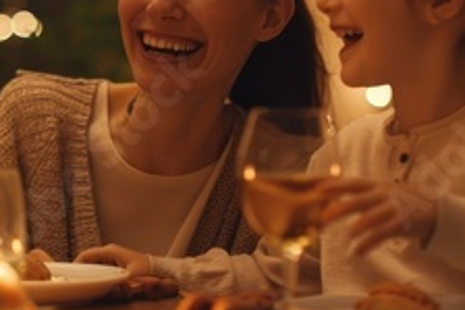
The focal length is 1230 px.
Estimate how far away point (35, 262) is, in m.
1.37
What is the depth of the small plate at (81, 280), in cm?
129.3
